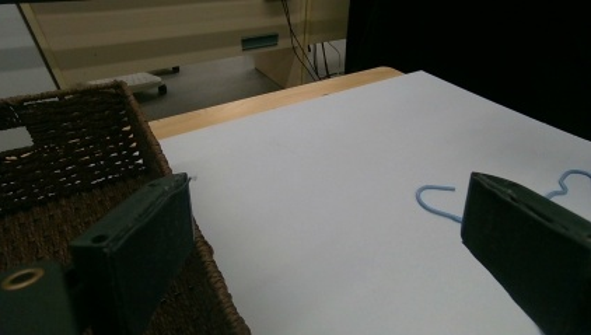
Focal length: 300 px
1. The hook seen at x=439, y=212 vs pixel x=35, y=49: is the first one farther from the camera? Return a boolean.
False
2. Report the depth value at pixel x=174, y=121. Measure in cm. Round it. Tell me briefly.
Depth: 51 centimetres.
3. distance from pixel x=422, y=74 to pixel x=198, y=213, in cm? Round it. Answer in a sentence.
That's roughly 59 centimetres.
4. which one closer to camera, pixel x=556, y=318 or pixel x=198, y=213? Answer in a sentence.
I'd say pixel x=556, y=318.
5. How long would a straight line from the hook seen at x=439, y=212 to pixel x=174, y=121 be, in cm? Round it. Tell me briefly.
Estimated: 42 centimetres.
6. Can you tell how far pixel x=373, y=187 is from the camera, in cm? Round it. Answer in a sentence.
That's 38 centimetres.
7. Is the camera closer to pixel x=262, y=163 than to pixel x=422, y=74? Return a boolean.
True
